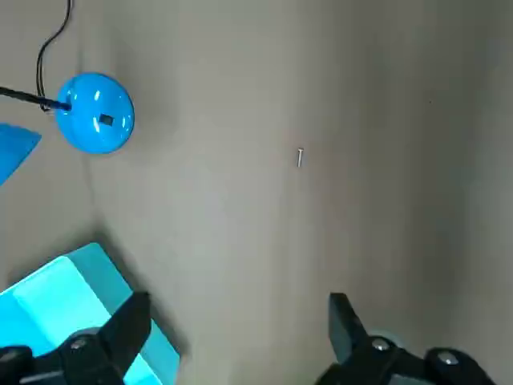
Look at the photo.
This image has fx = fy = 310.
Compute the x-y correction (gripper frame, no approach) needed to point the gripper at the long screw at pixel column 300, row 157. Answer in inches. 3.1 to the right and 2.7 up
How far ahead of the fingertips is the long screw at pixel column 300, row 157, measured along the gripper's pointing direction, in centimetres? 42.3
